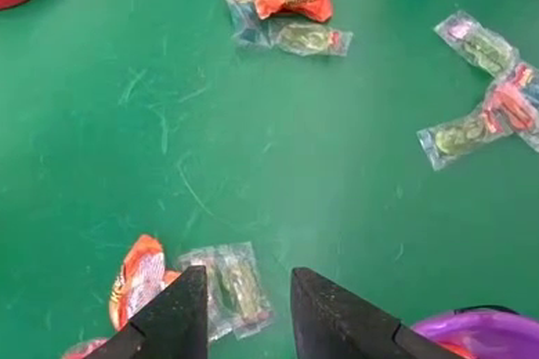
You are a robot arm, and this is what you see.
In order to align with the orange candy wrapper at pixel column 306, row 2, should the arm translate left or right?
Answer: Confirmed: right.
In order to align with the purple cup at pixel column 524, row 350, should the arm translate left or right?
Answer: Confirmed: right.
As the gripper's camera sees it, which way, up or down, to aim at the orange candy wrapper at pixel column 306, row 2?
Answer: I'd say up.
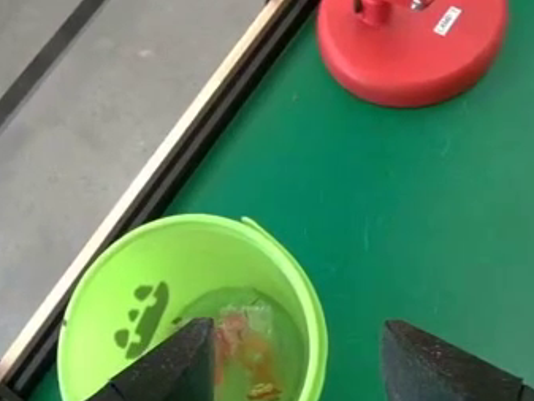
In order to align with the red desk lamp at pixel column 412, row 27, should the arm translate left or right?
Answer: Confirmed: right.
In order to align with the lime-green cup at pixel column 187, row 255, should the arm translate left or right?
Answer: Confirmed: left.
As the gripper's camera sees it, which way, up or down, to aim at the red desk lamp at pixel column 412, row 27?
Answer: I'd say up.
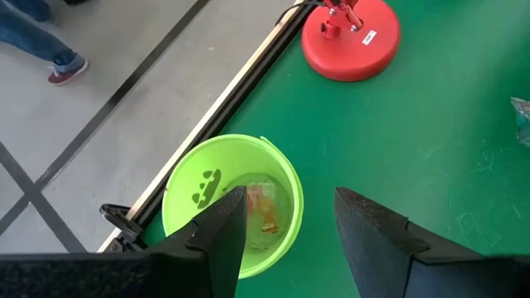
In order to align with the lime-green cup at pixel column 233, row 156, should the arm translate left or right?
Answer: Confirmed: left.
